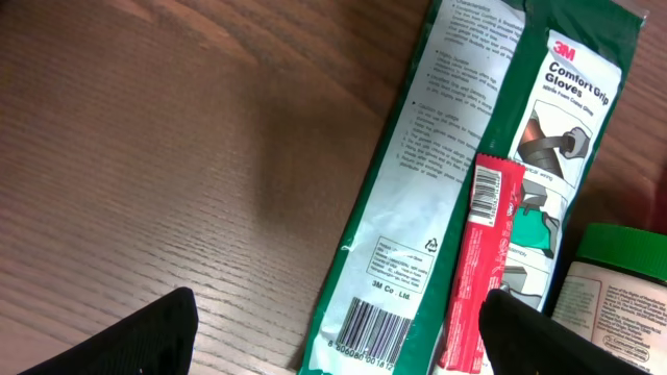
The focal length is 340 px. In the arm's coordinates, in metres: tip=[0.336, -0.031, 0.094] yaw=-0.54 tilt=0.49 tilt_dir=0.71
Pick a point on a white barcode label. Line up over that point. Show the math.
White barcode label: pixel (487, 176)
Going straight down, the gripper lands at: (305, 246)
Offset right in the image ≈ 0.102 m
Offset up in the image ≈ 0.041 m
Image right, in the arm's axes = (cos(yaw), sin(yaw)) = (cos(-0.54), sin(-0.54)) = (0.858, -0.514)
Image up, in the arm's axes = (-sin(yaw), cos(yaw)) = (0.514, 0.858)
Move = offset right × image right + offset up × image up = 0.102 × (0.858, -0.514) + 0.041 × (0.514, 0.858) = (0.109, -0.017) m
Goal = tip + move = (0.336, -0.031) + (0.109, -0.017) = (0.445, -0.048) m
Distance to move = √(0.109² + (-0.017)²) = 0.110 m
Lined up before the move (within 0.02 m)? 0.110 ≥ 0.02, so no
